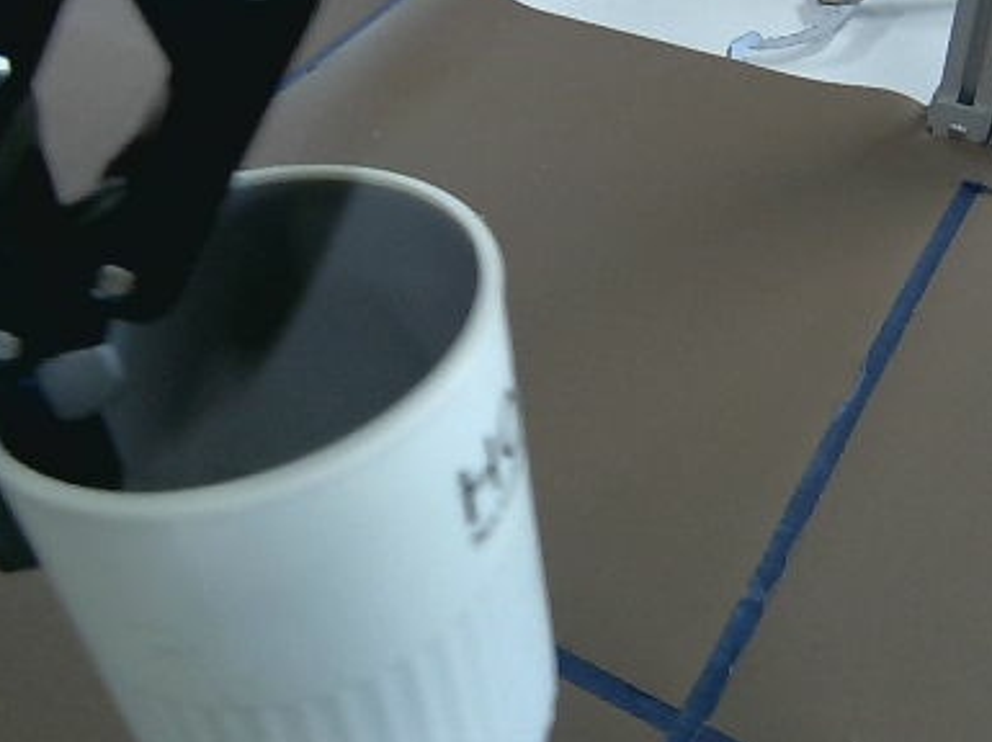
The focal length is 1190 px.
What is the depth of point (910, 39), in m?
0.916
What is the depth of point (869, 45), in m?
0.917
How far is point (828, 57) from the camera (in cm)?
91.2
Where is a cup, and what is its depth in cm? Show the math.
Location: (336, 599)
Edges: (38, 550), (528, 484)
Apparent span = sqrt((528 - 38)^2 + (550 - 484)^2) = 494 px
Physical span: about 8.2 cm
Depth = focal length * physical span / apparent span = 1190 * 8.2 / 494 = 19.8 cm
